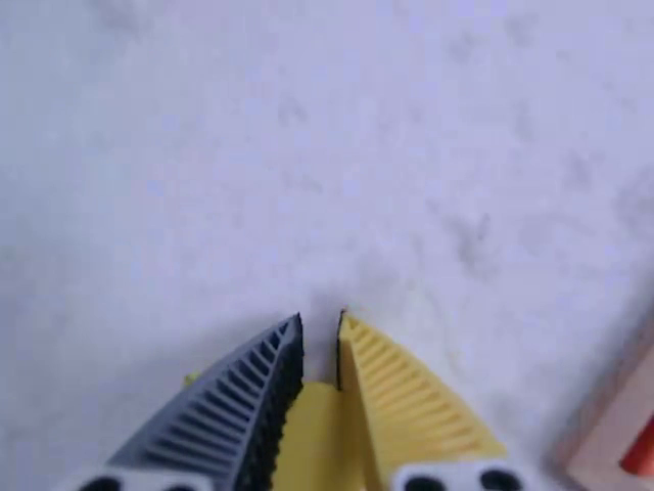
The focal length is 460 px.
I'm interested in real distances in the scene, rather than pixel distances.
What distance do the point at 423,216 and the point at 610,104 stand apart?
6.1 cm

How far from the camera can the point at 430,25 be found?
132 mm

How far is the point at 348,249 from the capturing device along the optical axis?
12.4cm

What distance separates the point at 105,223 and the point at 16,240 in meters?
0.025

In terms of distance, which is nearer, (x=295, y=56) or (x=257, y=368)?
(x=257, y=368)

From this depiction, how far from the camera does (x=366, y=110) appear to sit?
129mm

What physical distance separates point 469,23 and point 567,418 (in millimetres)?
110

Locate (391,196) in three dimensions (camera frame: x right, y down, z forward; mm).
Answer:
(18, -13, 126)

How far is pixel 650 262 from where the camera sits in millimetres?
122

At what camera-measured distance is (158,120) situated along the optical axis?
0.130 m

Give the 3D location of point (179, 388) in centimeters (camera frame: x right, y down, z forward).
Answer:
(-3.9, 3.7, 12.2)

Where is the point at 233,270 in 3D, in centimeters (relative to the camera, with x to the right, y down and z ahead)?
(-2.5, 0.7, 12.4)

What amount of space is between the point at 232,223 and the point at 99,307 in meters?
0.042

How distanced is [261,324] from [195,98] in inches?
2.60

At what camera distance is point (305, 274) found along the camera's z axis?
12.4 cm

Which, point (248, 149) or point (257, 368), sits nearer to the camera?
point (257, 368)

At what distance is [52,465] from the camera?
120 mm

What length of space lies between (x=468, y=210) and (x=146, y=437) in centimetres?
9.3

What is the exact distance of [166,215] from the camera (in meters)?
0.127

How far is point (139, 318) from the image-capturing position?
0.407 ft
